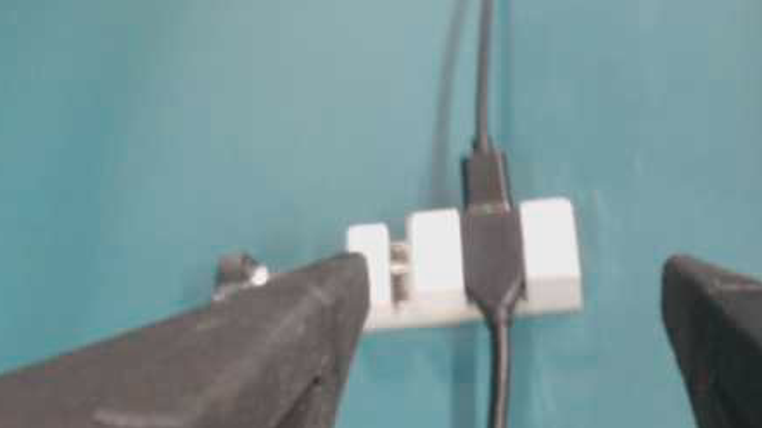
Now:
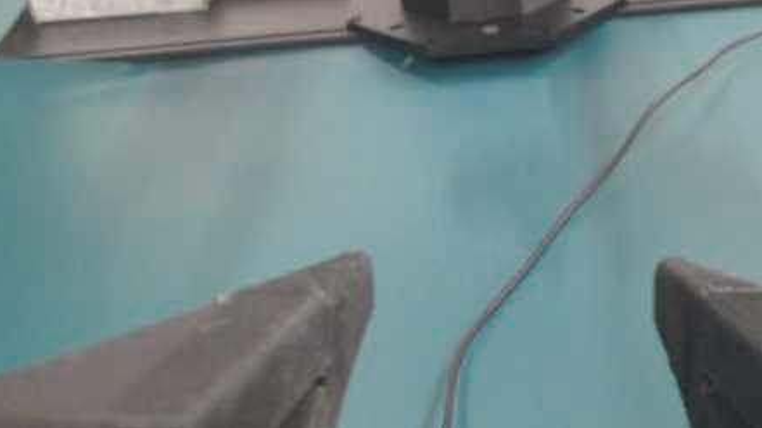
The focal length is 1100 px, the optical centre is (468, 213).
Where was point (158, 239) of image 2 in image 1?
out of view
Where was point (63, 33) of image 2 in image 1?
out of view
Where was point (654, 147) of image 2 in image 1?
out of view
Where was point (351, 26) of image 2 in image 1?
out of view
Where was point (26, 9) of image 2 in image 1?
out of view
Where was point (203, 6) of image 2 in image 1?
out of view
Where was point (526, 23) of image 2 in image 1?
out of view
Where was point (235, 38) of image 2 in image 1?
out of view
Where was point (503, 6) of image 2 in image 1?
out of view
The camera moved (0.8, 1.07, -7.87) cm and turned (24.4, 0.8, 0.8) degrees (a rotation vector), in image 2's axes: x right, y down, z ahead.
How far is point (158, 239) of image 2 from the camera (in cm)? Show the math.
Match in image 1: out of view, so can't triangulate
Depth ≈ 58.7 cm
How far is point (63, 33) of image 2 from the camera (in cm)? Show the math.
Match in image 1: out of view, so can't triangulate
Depth ≈ 87.5 cm
